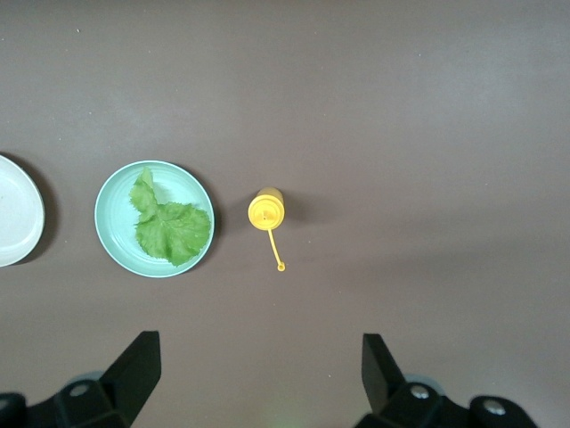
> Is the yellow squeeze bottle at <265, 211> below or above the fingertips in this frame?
above
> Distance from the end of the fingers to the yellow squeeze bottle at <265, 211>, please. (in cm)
28.7 cm
